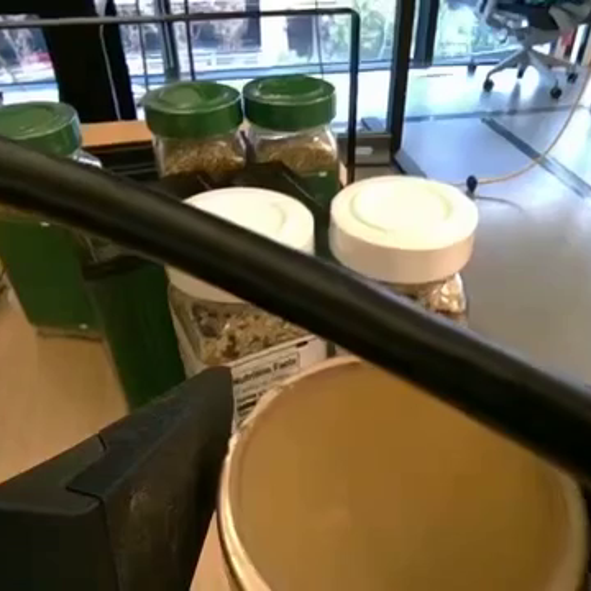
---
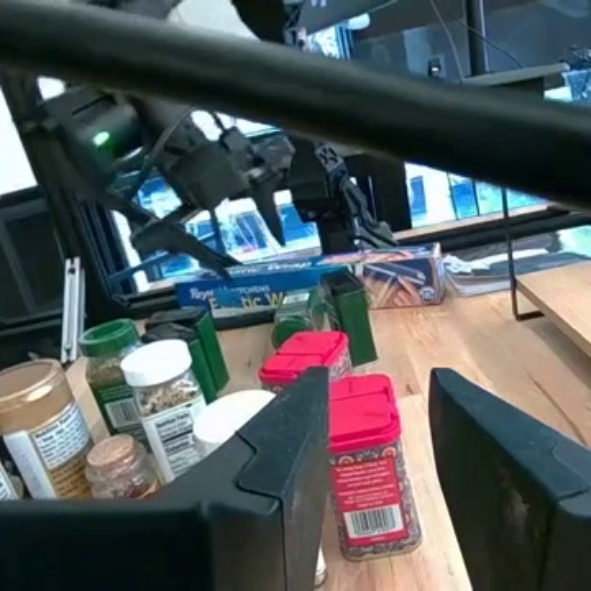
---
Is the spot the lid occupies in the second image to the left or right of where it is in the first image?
left
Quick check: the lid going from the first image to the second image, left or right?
left
